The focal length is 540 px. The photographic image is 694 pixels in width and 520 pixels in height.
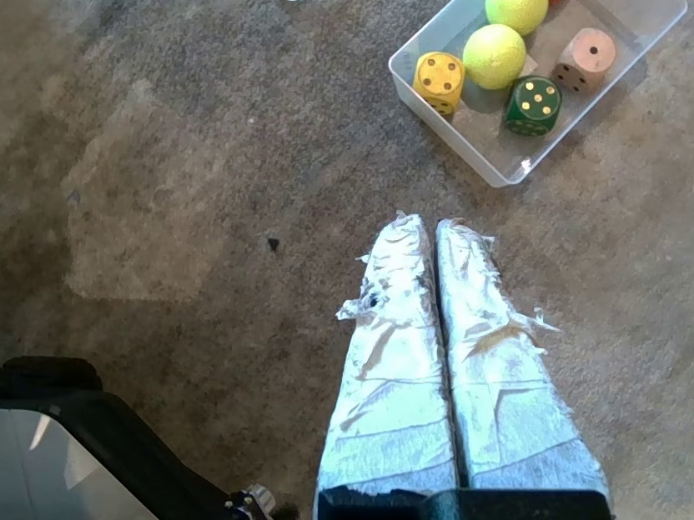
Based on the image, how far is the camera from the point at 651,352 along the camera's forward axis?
0.570 m

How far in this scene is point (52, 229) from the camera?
62.3 centimetres

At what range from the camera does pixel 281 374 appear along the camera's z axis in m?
0.592

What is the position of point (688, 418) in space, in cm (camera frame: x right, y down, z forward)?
(37.9, 17.7, 56.3)

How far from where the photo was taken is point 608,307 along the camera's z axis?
577mm

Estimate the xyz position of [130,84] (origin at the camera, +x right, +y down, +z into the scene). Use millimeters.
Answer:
(-247, -201, 632)

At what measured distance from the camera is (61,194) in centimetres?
62.6

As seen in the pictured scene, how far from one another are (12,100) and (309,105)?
34.1 cm

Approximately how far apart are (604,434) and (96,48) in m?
0.722

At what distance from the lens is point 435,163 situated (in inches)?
23.66

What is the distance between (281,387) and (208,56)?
386 millimetres

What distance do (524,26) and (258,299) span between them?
41.3cm

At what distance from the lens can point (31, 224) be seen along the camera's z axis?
0.625 metres

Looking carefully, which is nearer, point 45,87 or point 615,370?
point 615,370

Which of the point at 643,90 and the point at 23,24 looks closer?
the point at 643,90

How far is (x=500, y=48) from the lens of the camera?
54.7 cm

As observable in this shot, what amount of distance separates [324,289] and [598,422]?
0.337 meters

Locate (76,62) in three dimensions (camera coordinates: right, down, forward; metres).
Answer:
(-0.310, -0.228, 0.639)

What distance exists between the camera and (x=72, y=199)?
62.5 cm

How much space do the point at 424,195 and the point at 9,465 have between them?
0.443 meters

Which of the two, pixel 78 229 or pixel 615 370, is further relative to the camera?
pixel 78 229
